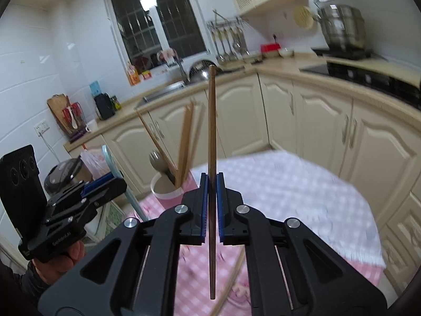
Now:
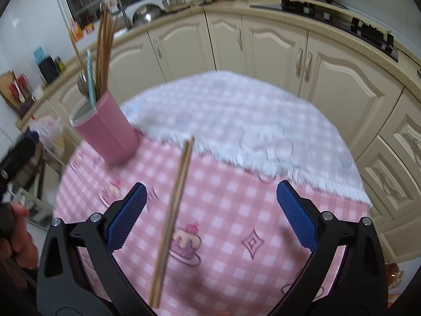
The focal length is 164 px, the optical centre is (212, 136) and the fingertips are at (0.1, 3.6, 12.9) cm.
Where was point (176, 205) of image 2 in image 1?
[239, 266]
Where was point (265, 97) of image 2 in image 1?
[316, 181]
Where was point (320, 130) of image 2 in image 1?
[355, 210]
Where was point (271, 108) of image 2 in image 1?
[320, 192]
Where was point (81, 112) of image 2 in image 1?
[161, 187]
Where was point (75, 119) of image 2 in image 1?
[156, 192]
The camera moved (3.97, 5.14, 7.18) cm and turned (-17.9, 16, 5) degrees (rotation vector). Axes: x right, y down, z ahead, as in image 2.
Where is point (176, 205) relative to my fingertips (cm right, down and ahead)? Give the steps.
Match in image 1: (239, 266)
Lens distortion: too large to triangulate
Estimated depth ≈ 18.8 cm
Right of the camera ≈ -4.5 cm
Down from the camera ≈ 8.6 cm
Offset = (right, down, depth) - fingertips = (-4.5, 8.6, 18.8) - (0.1, 3.6, 12.9) = (-4.6, 5.0, 5.9) cm
Would the fingertips close on that exact spot? no
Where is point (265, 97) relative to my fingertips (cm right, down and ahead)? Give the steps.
Match in image 1: (316, 181)
Lens distortion: too large to triangulate
Estimated depth ≈ 28.2 cm
Right of the camera ≈ 9.7 cm
Down from the camera ≈ -7.2 cm
Offset = (right, down, depth) - fingertips = (9.7, -7.2, 28.2) - (0.1, 3.6, 12.9) = (9.6, -10.8, 15.3) cm
Would the fingertips close on that exact spot? no
